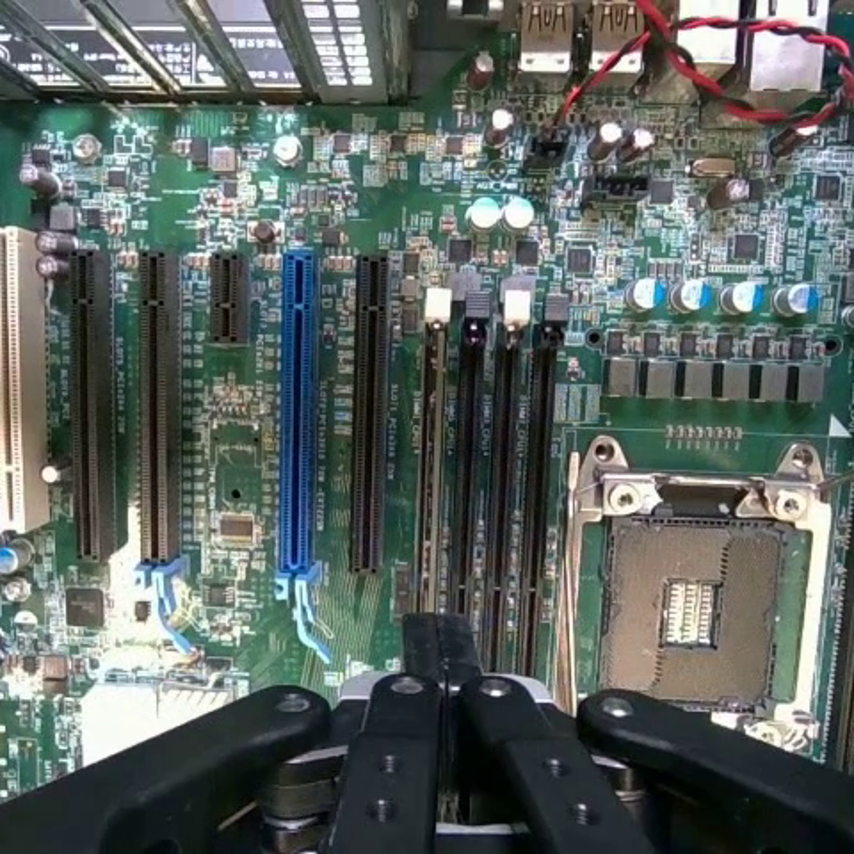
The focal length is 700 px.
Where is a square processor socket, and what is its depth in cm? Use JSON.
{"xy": [692, 582], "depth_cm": 20.2}
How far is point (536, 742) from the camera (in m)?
0.091
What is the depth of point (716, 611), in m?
0.202
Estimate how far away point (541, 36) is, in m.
0.173
